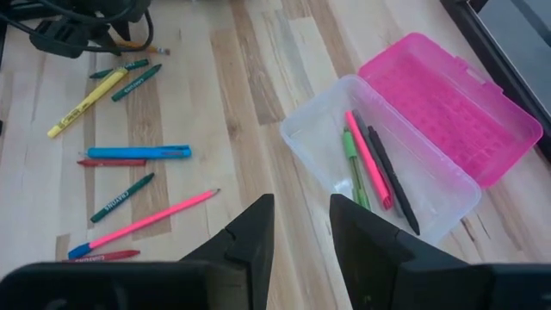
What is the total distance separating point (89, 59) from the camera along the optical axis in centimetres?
43.1

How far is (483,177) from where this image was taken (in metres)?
0.342

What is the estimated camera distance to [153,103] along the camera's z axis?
399 millimetres

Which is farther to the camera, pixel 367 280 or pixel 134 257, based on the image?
pixel 134 257

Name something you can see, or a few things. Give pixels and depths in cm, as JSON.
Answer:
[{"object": "dark pen", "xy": [392, 176], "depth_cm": 34.1}, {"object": "pink pencil", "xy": [147, 221], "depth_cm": 33.0}, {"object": "green pen", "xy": [353, 164], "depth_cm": 35.6}, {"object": "blue pen", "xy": [138, 152], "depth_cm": 35.7}]

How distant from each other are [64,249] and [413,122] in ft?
1.531

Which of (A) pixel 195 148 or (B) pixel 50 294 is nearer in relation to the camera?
(B) pixel 50 294

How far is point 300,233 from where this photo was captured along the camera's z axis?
33.0 cm

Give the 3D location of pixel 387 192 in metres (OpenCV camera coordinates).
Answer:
(0.135, 0.042, 0.335)

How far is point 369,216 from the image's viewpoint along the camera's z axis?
0.084 meters

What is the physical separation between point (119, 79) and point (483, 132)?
52.0 centimetres

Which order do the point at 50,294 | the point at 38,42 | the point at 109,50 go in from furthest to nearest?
the point at 109,50
the point at 38,42
the point at 50,294

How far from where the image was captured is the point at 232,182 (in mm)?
353

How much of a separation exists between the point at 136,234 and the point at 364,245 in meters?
0.323

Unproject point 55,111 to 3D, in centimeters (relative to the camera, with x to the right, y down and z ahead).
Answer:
(-31.3, -6.5, 39.4)

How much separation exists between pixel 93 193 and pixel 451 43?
22.26 inches

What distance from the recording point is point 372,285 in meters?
0.071

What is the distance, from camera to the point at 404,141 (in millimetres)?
361
